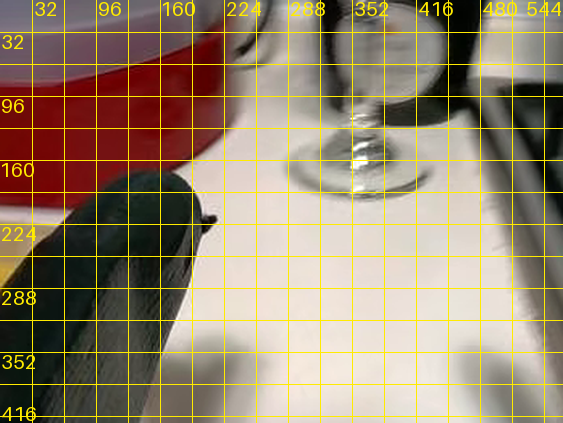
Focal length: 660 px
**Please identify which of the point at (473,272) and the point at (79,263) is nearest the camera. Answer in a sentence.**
The closer one is the point at (79,263).

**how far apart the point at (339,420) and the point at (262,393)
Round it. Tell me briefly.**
approx 2 cm

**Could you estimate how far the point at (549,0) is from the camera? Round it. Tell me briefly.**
Depth: 40 cm.

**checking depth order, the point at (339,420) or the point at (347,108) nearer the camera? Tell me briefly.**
The point at (339,420), it seems.

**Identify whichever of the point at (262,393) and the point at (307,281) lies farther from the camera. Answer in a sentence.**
I think the point at (307,281).

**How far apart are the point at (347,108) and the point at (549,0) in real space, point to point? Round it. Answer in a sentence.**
I get 19 cm.

